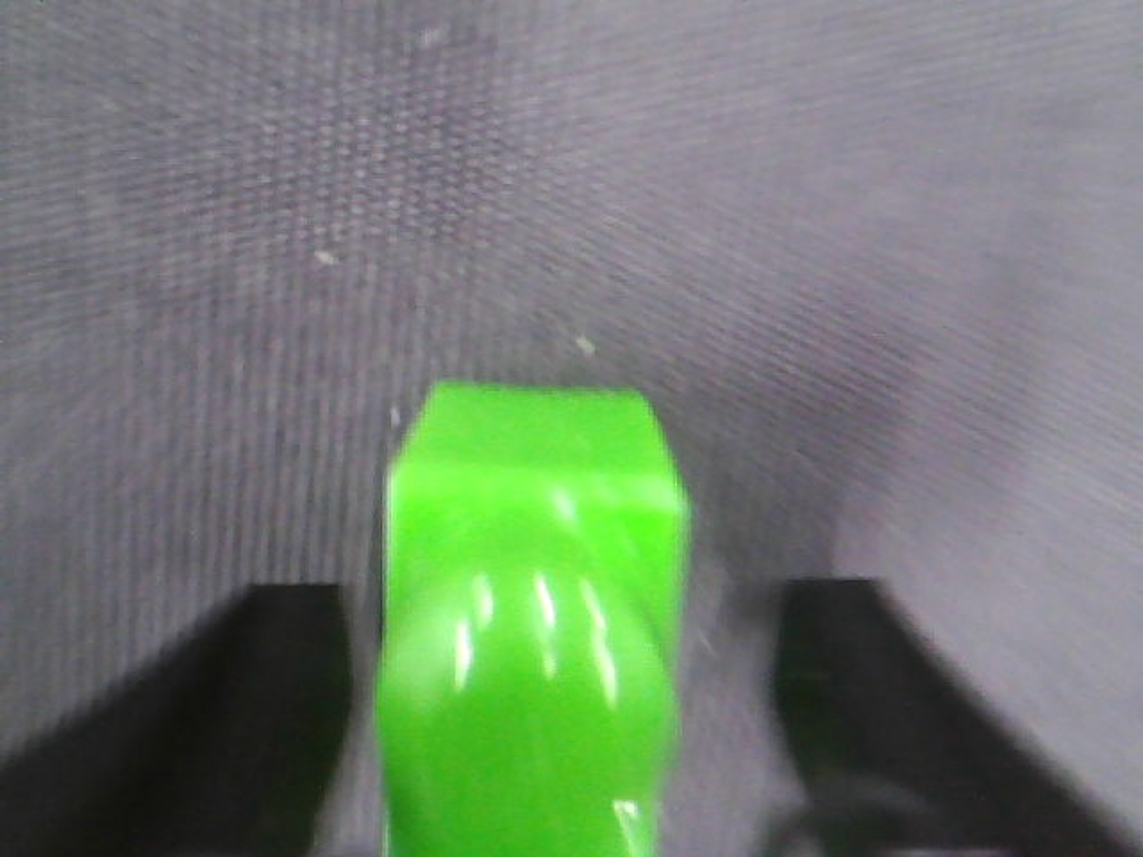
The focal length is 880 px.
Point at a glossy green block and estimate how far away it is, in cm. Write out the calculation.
Location: (538, 500)
Opposite edges: (387, 617), (676, 632)
Span in the image = sqrt((676 - 387)^2 + (632 - 617)^2) = 289 px
Actual span ≈ 3.2 cm
Depth = focal length * actual span / span in the image = 880 * 3.2 / 289 = 9.7 cm
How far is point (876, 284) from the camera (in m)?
0.118
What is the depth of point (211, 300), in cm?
12.3
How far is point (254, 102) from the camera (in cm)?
11.6
